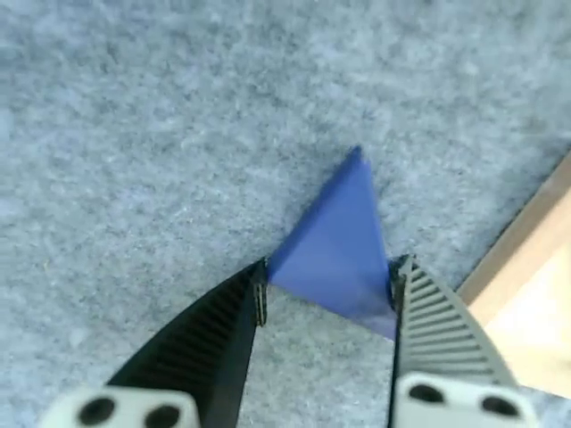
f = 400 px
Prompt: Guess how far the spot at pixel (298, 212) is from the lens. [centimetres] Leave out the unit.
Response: 11.2

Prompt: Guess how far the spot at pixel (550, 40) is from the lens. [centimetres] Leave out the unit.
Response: 8.6

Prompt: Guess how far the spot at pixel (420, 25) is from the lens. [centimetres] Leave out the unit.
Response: 8.5

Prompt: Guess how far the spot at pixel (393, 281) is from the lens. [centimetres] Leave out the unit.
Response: 11.4

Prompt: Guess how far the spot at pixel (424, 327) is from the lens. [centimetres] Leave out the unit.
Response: 9.2

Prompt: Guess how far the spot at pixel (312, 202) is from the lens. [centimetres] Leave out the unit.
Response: 10.8

